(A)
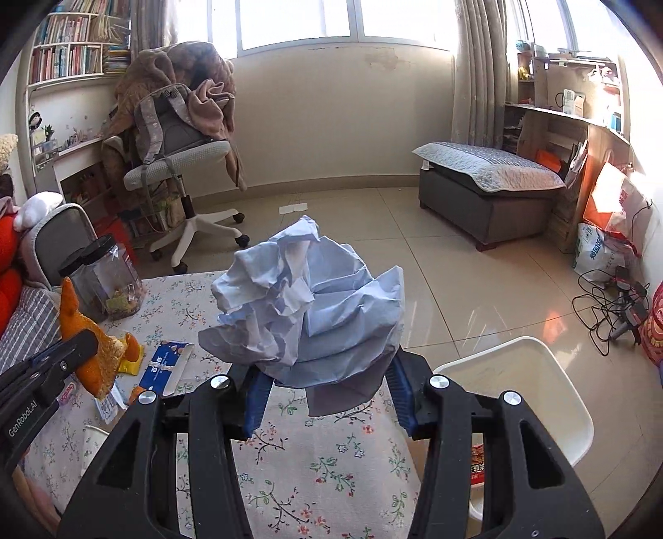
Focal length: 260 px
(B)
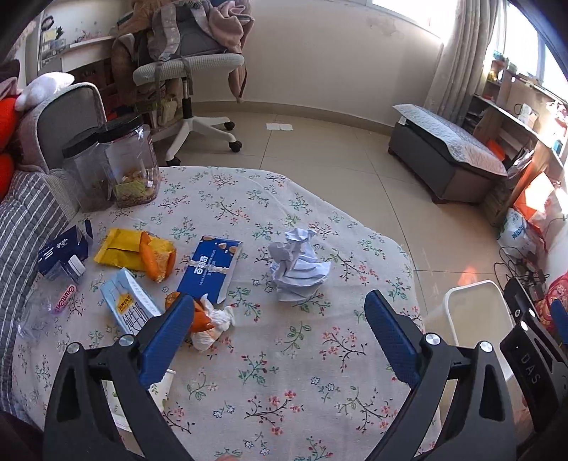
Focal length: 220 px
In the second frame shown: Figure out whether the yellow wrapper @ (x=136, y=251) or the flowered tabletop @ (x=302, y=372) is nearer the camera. Going with the flowered tabletop.
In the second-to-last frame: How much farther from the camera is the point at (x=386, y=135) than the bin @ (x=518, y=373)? Estimated 4.0 ft.
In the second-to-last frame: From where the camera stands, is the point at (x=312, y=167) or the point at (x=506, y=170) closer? The point at (x=506, y=170) is closer to the camera.
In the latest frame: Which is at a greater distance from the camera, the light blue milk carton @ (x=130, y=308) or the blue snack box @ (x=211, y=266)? That's the blue snack box.
